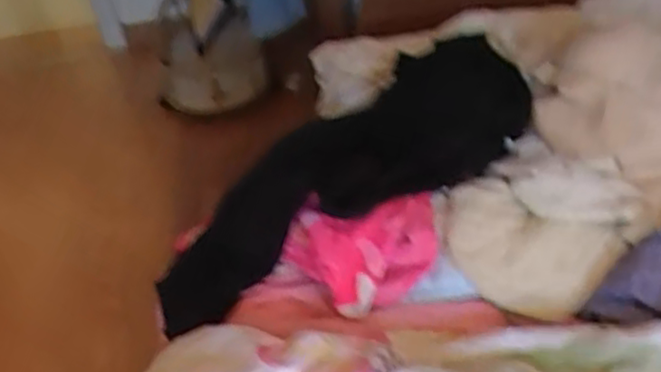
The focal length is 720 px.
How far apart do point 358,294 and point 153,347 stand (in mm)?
575

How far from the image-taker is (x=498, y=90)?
3.291 feet

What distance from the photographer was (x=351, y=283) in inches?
37.45

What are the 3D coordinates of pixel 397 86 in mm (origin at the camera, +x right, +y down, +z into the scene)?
(100, -150, 1080)

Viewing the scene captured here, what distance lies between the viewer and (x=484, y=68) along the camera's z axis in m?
0.990

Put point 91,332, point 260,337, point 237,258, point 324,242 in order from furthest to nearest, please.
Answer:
point 91,332 > point 237,258 > point 324,242 > point 260,337

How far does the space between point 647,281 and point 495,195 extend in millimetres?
225

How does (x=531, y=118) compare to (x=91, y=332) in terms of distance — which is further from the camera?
(x=91, y=332)

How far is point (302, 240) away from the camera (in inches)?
38.88

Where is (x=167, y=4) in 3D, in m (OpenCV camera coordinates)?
(-0.495, -0.548, 2.179)

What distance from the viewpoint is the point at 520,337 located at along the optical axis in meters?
0.869

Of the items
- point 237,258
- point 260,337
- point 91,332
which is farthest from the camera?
point 91,332

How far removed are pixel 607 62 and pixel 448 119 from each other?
0.230 m

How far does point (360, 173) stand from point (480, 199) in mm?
187

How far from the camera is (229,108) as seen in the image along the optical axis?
77.41 inches

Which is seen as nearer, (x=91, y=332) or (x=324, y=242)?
(x=324, y=242)

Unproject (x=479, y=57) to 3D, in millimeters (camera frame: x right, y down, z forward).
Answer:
(208, -180, 999)

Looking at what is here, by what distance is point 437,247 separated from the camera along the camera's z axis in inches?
37.74

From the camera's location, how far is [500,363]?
85.1 cm

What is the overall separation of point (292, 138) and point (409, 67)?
229mm

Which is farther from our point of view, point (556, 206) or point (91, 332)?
point (91, 332)

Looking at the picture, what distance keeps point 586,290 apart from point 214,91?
1.256m

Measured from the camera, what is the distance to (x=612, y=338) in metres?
0.846
